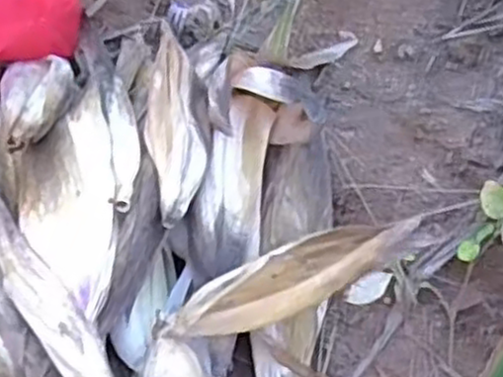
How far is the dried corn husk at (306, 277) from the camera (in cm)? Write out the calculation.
Edges: (157, 335), (422, 217)
Real size ≈ 20.2 cm
Size in the image = √((422 - 157)² + (335 - 217)²) = 290 px
Focal length ≈ 750 px
Distance = focal length × real size / size in the image = 750 × 20.2 / 290 = 52.2 cm
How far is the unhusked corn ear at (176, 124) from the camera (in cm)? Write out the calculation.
Edges: (168, 23), (168, 228)
Real size ≈ 16.3 cm
Size in the image = 228 - 23 = 205 px
Distance = focal length × real size / size in the image = 750 × 16.3 / 205 = 59.6 cm
